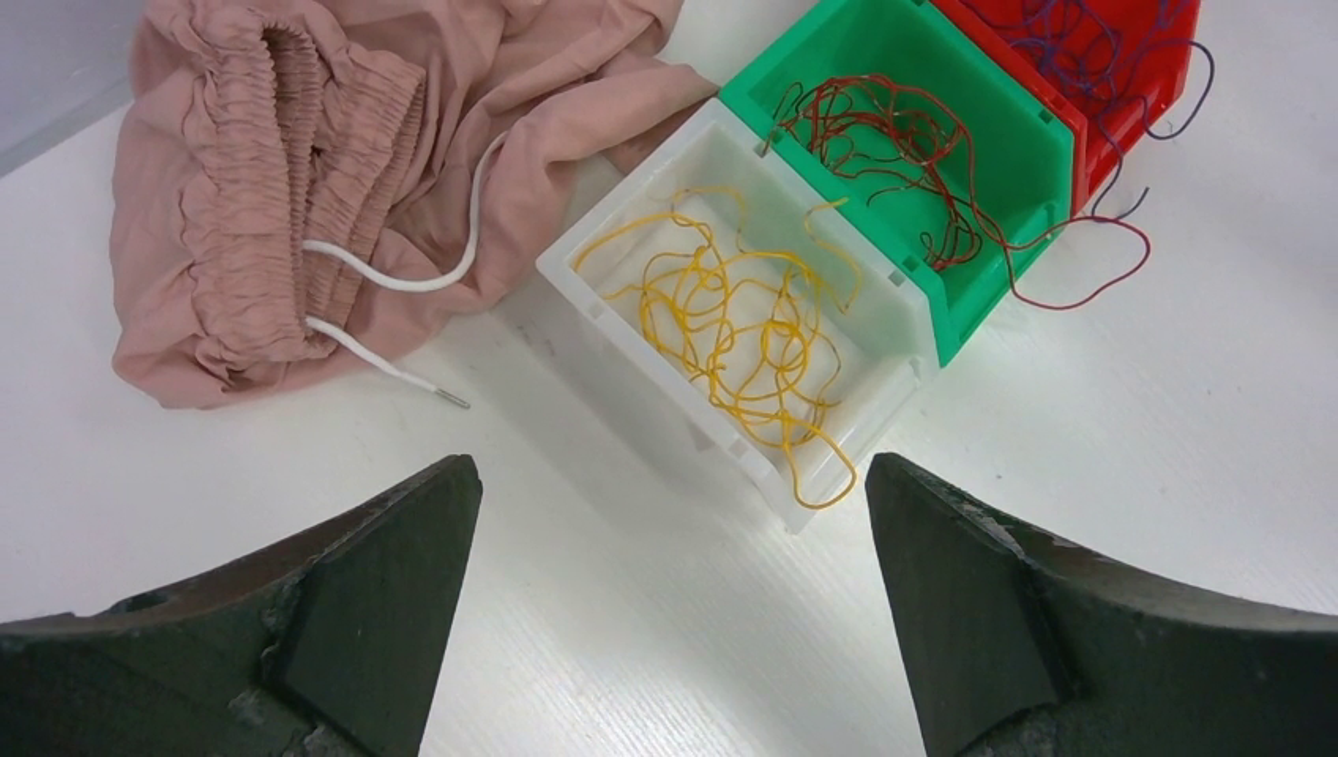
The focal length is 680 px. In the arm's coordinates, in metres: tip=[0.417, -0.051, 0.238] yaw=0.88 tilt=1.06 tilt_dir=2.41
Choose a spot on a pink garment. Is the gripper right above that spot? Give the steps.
Pink garment: pixel (322, 109)
Where the gripper would land: (648, 488)
Gap right in the picture ≈ -0.158 m
Gap up in the picture ≈ 0.181 m
Picture right, in the arm's axes = (cos(yaw), sin(yaw)) = (cos(0.88), sin(0.88)) = (0.637, 0.771)
Picture up, in the arm's axes = (-sin(yaw), cos(yaw)) = (-0.771, 0.637)
Move = gap right · picture right + gap up · picture up = -0.158 · (0.637, 0.771) + 0.181 · (-0.771, 0.637) = (-0.240, -0.007) m
Target = tip + move = (0.417, -0.051) + (-0.240, -0.007) = (0.177, -0.058) m
Distance to move = √((-0.240)² + (-0.007)²) = 0.240 m
Lined up (within 0.02 m)? 0.240 ≥ 0.02, so no
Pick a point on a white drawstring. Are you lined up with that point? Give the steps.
White drawstring: pixel (313, 245)
Where the gripper would land: (648, 488)
Gap right in the picture ≈ -0.158 m
Gap up in the picture ≈ 0.112 m
Picture right, in the arm's axes = (cos(yaw), sin(yaw)) = (cos(0.88), sin(0.88)) = (0.637, 0.771)
Picture up, in the arm's axes = (-sin(yaw), cos(yaw)) = (-0.771, 0.637)
Move = gap right · picture right + gap up · picture up = -0.158 · (0.637, 0.771) + 0.112 · (-0.771, 0.637) = (-0.187, -0.050) m
Target = tip + move = (0.417, -0.051) + (-0.187, -0.050) = (0.230, -0.101) m
Distance to move = √((-0.187)² + (-0.050)²) = 0.194 m
Lined up (within 0.02 m)? 0.194 ≥ 0.02, so no
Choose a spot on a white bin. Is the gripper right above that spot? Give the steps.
White bin: pixel (879, 369)
Where the gripper would land: (648, 488)
Gap right in the picture ≈ 0.122 m
Gap up in the picture ≈ 0.059 m
Picture right, in the arm's axes = (cos(yaw), sin(yaw)) = (cos(0.88), sin(0.88)) = (0.637, 0.771)
Picture up, in the arm's axes = (-sin(yaw), cos(yaw)) = (-0.771, 0.637)
Move = gap right · picture right + gap up · picture up = 0.122 · (0.637, 0.771) + 0.059 · (-0.771, 0.637) = (0.032, 0.132) m
Target = tip + move = (0.417, -0.051) + (0.032, 0.132) = (0.449, 0.081) m
Distance to move = √(0.032² + 0.132²) = 0.136 m
Lined up (within 0.02 m)? 0.136 ≥ 0.02, so no
